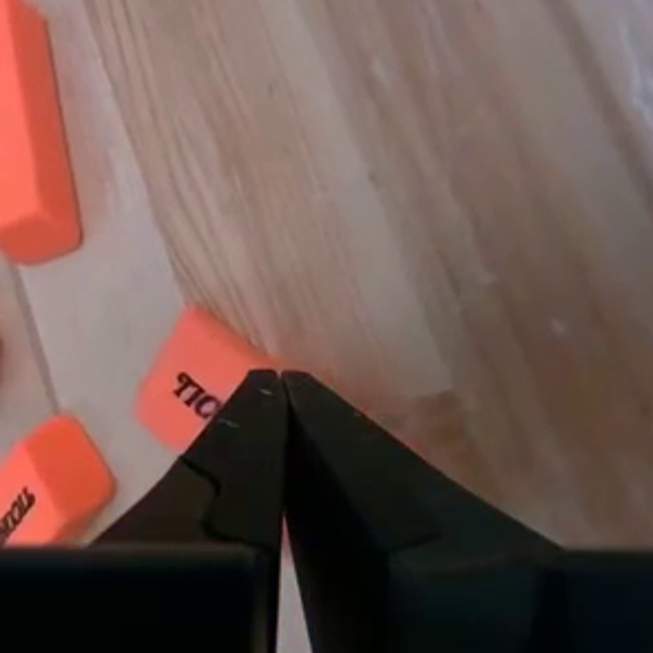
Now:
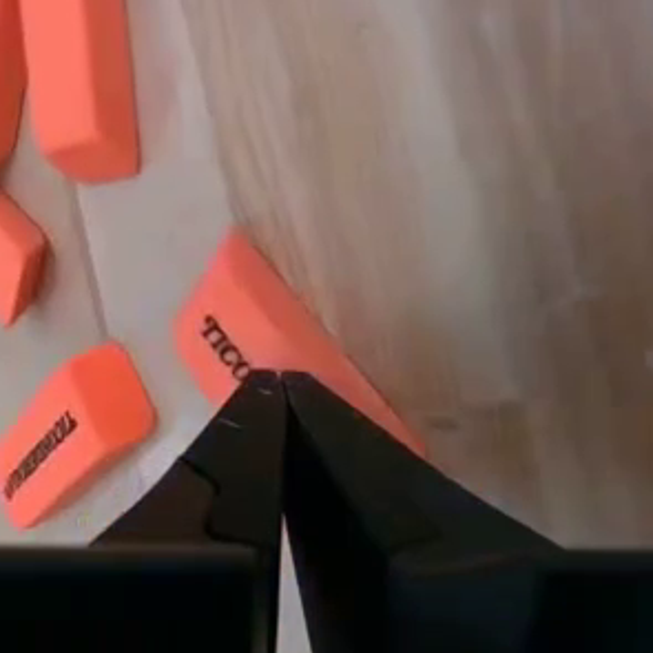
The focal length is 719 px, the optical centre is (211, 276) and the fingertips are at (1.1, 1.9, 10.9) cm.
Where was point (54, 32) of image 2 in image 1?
out of view
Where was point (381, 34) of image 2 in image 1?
[289, 92]
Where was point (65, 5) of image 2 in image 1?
[3, 99]
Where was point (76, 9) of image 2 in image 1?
[14, 102]
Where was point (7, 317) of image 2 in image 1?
out of view
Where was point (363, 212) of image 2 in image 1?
[295, 248]
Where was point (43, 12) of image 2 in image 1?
out of view
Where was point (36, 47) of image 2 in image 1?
out of view
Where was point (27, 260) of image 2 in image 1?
out of view
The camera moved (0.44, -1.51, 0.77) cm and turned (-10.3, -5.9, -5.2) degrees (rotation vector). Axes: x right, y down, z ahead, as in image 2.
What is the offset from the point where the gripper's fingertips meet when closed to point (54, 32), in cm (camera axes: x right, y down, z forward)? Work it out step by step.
Match in image 1: out of view, so can't triangulate
Depth by eye ≈ 14.1 cm
Right of the camera = (x - centre x) · depth / focal length = (54 - 211) · 14.1 / 719 = -3.1 cm
Down from the camera = (y - centre y) · depth / focal length = (32 - 276) · 14.1 / 719 = -4.8 cm
From the fingertips = (right, down, depth) - fingertips = (-3.1, -4.8, 14.1) - (1.1, 1.9, 10.9) = (-4.2, -6.7, 3.2) cm
Is that point where the fingertips would close? no
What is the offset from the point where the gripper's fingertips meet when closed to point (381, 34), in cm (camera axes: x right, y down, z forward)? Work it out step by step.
Match in image 1: (289, 92)
Lens distortion: small
Without the rotation = (289, 92) rotated by (10.3, 5.9, 5.2) degrees = (397, -47)
Shift in y = -47 - 34 = -81 px
Pixels from centre = -47 - 276 = -323 px
Depth = (focal length · move down - pixels from centre · move ahead) / shift = (719 · (-1.51) - (-323) · 0.77) / (-81) = (-1085.69 - (-248.71)) / (-81) = -836.98 / (-81) = 10.3 cm
Right of the camera = (x - centre x) · depth / focal length = (381 - 211) · 10.3 / 719 = 2.4 cm
Down from the camera = (y - centre y) · depth / focal length = (34 - 276) · 10.3 / 719 = -3.5 cm
From the fingertips = (right, down, depth) - fingertips = (2.4, -3.5, 10.3) - (1.1, 1.9, 10.9) = (1.3, -5.4, -0.6) cm
Is that point where the fingertips would close? no
